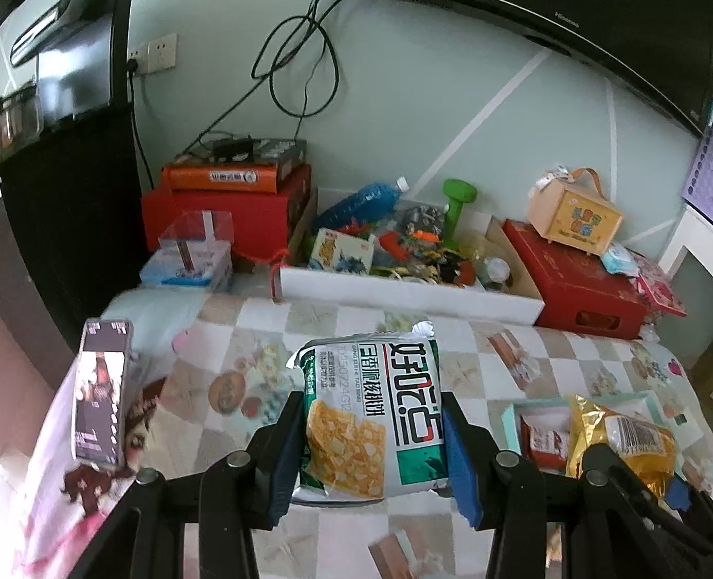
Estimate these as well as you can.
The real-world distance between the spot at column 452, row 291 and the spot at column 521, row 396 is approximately 18 cm.
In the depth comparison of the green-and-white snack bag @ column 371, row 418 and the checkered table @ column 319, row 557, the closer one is the green-and-white snack bag.
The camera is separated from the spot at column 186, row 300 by 42 cm.
